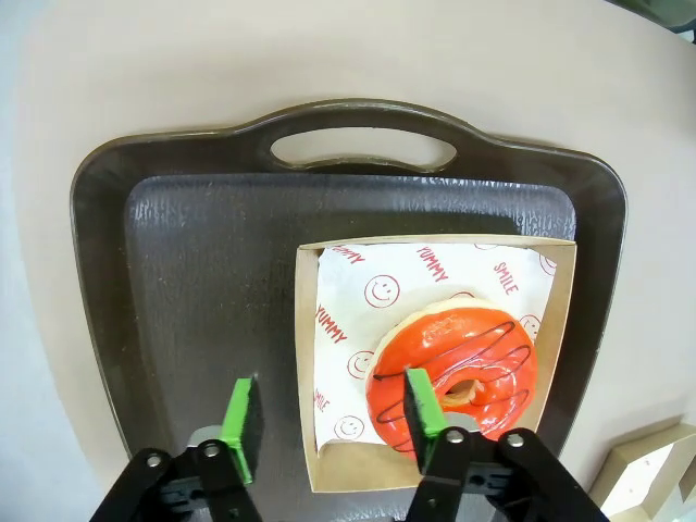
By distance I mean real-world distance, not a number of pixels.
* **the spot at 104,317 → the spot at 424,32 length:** 0.224 m
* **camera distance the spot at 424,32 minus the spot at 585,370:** -0.031 m
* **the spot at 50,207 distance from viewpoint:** 0.185 m
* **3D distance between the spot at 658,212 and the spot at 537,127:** 0.114 m
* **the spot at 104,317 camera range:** 0.185 m
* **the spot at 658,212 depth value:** 0.203 m
